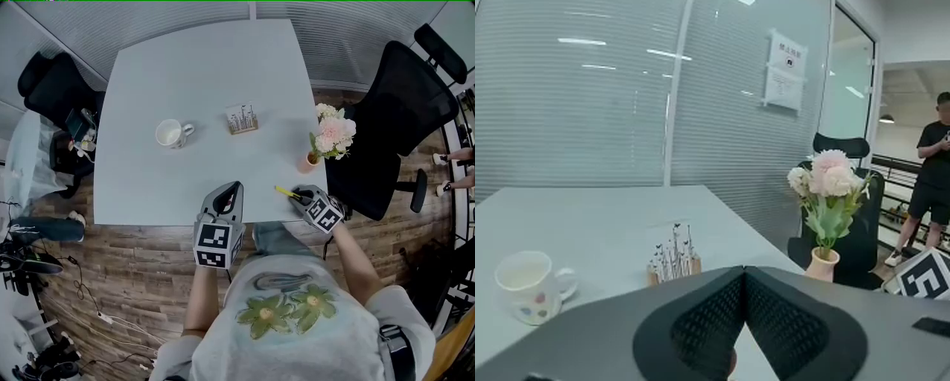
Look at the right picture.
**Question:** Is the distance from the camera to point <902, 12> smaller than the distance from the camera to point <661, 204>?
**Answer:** No.

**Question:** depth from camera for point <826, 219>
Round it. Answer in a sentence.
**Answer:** Point <826, 219> sits about 0.29 metres away.

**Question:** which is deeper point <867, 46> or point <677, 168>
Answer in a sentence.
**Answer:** Point <867, 46> is the farther one.

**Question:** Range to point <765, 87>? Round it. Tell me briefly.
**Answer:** Roughly 1.03 metres from the viewpoint.

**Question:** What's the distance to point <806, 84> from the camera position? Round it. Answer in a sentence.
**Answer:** The depth is 1.12 metres.

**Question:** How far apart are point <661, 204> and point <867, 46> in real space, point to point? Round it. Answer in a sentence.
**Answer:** I'd say 2.42 metres.

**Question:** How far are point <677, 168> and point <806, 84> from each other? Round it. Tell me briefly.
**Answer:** Roughly 1.05 metres in a straight line.

